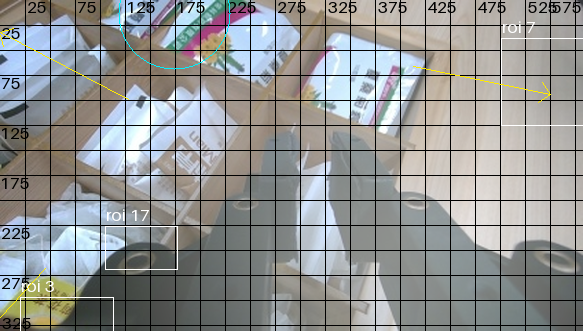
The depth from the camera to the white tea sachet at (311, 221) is 12.2 cm.
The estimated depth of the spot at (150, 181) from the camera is 13.4 cm.
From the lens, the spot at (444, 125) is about 23.4 cm away.
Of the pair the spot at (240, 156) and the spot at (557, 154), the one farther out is the spot at (557, 154).
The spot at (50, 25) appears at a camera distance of 15.6 cm.
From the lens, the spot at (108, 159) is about 14.1 cm away.
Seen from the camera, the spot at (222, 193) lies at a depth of 12.9 cm.
